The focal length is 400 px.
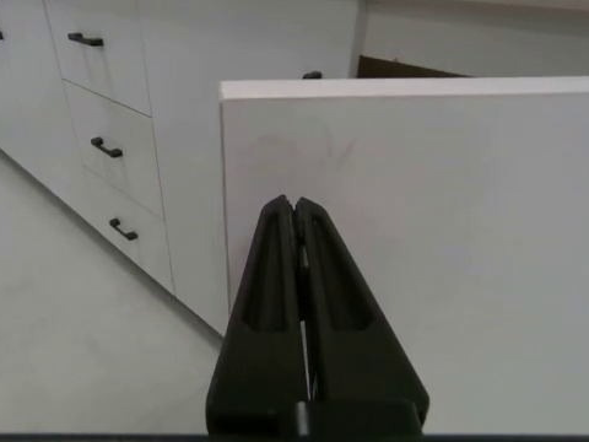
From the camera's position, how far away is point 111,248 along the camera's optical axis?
114.0 centimetres

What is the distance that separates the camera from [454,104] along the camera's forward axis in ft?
0.39

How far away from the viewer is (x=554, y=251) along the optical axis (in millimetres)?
146

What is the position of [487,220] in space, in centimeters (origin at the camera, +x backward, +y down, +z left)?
(-13.6, 0.0, -6.3)

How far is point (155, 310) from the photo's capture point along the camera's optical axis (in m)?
0.96

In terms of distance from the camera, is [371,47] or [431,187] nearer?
[431,187]

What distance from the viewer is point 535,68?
307mm

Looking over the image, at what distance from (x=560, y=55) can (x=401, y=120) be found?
256mm

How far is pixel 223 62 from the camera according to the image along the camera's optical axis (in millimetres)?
542

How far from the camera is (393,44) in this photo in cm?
37.2

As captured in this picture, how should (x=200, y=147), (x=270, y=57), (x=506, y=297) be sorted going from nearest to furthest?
(x=506, y=297) < (x=270, y=57) < (x=200, y=147)

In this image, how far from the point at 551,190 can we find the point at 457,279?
0.04 m

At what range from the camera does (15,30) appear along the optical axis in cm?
93.3

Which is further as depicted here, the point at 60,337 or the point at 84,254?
the point at 84,254

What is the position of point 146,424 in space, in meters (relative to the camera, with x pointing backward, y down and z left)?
(-0.742, 0.384, 0.277)

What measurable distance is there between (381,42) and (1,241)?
126.1cm

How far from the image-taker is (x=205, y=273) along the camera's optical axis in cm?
80.5

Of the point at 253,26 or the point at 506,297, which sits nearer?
the point at 506,297

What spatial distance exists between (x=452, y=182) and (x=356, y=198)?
0.098ft

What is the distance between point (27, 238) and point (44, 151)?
270 millimetres

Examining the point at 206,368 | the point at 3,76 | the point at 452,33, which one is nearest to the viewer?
the point at 452,33

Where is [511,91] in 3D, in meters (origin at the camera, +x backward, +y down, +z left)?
(-0.119, -0.037, -0.062)

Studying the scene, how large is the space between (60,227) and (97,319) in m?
0.45
